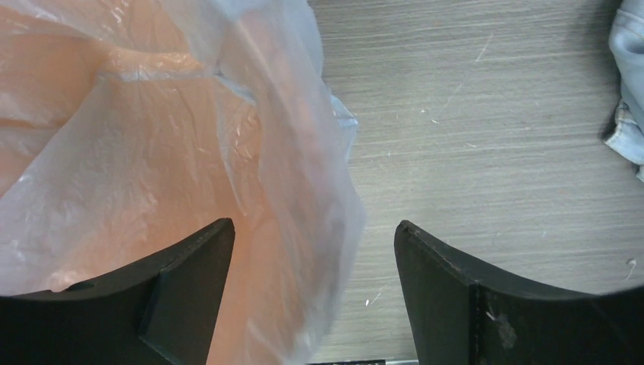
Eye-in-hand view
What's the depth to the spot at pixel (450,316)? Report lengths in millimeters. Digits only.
87
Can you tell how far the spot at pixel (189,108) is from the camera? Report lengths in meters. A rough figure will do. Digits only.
0.31
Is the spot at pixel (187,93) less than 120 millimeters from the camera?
No
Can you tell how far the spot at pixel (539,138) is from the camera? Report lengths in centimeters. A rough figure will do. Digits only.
35
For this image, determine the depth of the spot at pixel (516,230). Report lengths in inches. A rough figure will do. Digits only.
15
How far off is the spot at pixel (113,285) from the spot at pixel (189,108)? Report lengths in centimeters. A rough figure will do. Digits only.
27
